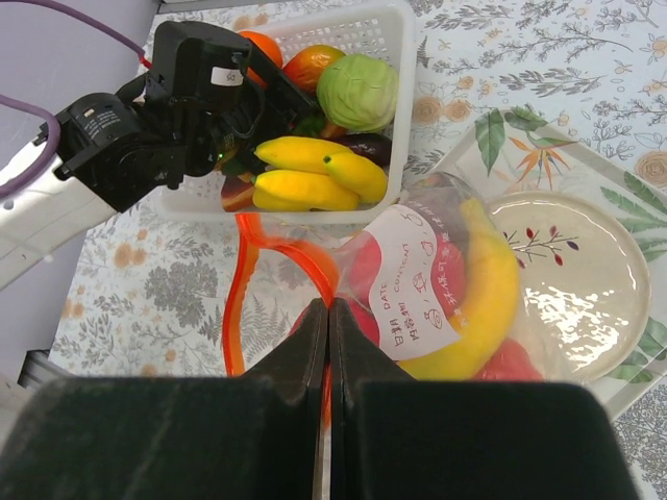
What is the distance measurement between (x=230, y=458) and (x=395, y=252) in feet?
0.56

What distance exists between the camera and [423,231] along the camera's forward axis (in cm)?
21.0

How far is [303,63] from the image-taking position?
0.52 m

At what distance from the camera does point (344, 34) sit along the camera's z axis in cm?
50.8

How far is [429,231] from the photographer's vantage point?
213mm

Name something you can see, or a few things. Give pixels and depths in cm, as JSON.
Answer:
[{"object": "plate", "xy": [567, 282], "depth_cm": 41.6}]

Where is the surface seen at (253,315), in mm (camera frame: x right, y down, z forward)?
(-114, 86, 585)

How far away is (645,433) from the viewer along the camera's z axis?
0.38 metres

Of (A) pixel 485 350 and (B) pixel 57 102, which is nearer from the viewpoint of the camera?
(A) pixel 485 350

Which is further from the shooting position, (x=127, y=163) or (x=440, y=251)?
(x=127, y=163)

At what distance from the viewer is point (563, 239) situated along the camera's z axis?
0.42 metres

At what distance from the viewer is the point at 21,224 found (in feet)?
0.96

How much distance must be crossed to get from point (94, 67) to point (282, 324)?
626mm

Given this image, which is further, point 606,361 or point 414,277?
point 606,361

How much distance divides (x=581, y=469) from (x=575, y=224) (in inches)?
18.11

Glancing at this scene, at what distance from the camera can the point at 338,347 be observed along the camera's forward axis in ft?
0.32

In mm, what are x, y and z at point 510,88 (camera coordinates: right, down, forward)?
(213, -202, 492)

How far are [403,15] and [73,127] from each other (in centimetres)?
35.3
